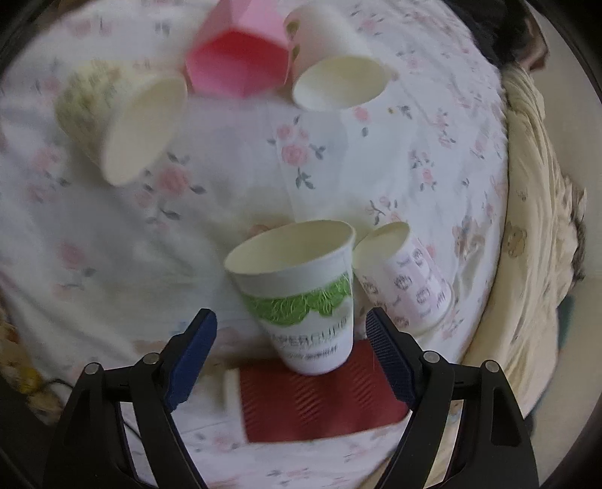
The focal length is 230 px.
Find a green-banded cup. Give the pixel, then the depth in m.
<301, 290>, 0.103 m
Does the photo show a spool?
no
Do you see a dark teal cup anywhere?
no
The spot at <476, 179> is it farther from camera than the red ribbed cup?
yes
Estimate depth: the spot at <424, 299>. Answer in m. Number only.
0.139
